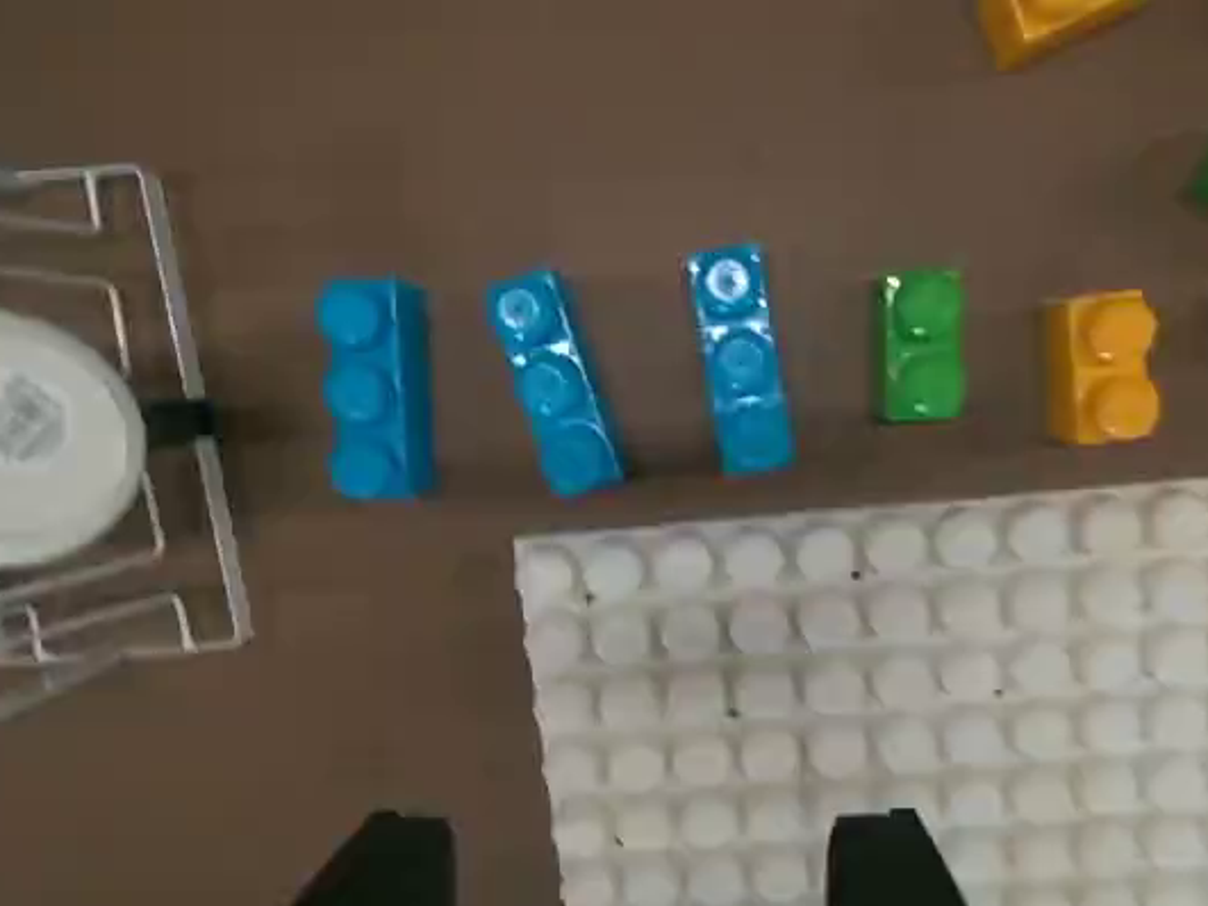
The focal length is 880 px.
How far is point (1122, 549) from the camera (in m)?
0.39
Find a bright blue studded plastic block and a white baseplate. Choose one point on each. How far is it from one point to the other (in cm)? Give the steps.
Bright blue studded plastic block: pixel (369, 317), depth ~ 36.6 cm
White baseplate: pixel (1077, 674), depth ~ 40.4 cm
Offset across the image ~ 34.8 cm
Depth offset = 40.4 - 36.6 = 3.8 cm
Distance = sqrt(offset across the image**2 + depth offset**2) = sqrt(34.8**2 + 3.8**2) = 35.0 cm
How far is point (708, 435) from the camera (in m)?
0.42
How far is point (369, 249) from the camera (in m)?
0.41
